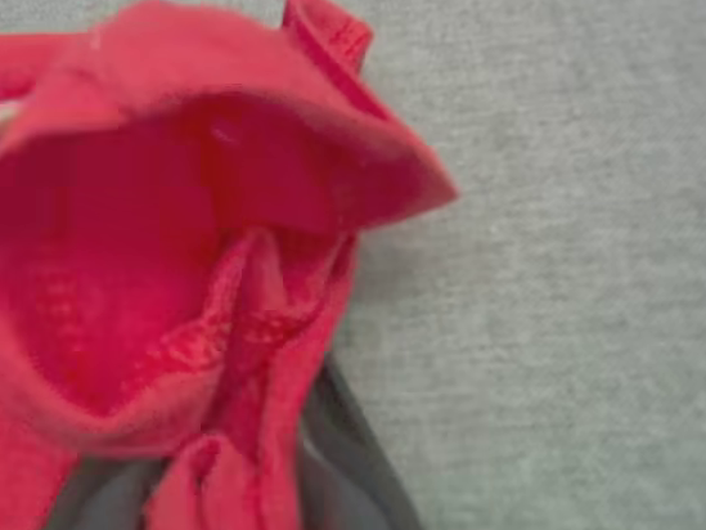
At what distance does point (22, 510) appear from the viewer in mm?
84

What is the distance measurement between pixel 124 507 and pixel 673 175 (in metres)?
0.10

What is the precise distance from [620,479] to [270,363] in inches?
1.91

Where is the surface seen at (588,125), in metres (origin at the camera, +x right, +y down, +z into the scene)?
(0.040, -0.024, 0.119)

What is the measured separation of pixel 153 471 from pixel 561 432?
55mm

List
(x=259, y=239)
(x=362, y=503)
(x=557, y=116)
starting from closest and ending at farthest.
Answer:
(x=362, y=503)
(x=259, y=239)
(x=557, y=116)

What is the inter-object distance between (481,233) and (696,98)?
0.05 meters

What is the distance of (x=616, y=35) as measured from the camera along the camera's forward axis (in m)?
0.13

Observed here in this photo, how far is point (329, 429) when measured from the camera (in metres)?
0.08

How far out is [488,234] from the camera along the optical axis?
107 millimetres

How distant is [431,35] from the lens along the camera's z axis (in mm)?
134

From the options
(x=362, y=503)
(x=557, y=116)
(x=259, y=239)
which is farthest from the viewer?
(x=557, y=116)

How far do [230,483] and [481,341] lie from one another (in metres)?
0.04

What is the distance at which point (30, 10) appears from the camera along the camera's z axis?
15.0cm

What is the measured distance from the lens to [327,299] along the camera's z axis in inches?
3.74

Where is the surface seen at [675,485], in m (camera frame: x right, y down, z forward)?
(0.041, 0.029, 0.087)

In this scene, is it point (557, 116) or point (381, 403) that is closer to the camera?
point (381, 403)

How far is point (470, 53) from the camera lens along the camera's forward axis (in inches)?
5.14

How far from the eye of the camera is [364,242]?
0.350 ft

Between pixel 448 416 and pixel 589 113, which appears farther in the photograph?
pixel 589 113

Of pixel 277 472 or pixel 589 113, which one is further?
pixel 589 113

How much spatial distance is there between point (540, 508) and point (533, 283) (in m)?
0.03

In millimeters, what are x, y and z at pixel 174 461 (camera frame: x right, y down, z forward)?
(-23, 25, 77)
